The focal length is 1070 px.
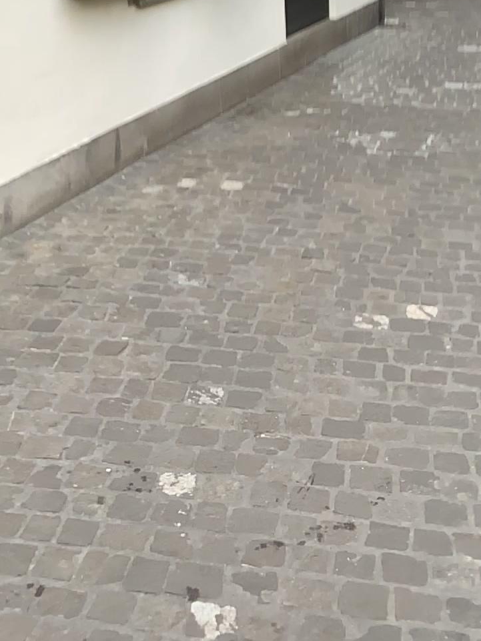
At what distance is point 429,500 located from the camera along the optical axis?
2.53 metres

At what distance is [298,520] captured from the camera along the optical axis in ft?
8.05

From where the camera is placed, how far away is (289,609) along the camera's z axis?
219 centimetres

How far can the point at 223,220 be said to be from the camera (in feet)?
13.8

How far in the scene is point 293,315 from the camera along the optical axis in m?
3.43

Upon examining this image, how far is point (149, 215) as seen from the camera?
4.25 metres

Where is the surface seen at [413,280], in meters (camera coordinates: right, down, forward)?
(0.60, -0.14, 3.70)

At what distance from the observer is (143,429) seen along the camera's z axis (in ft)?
9.16

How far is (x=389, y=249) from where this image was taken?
3.95 metres

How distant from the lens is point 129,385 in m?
3.01
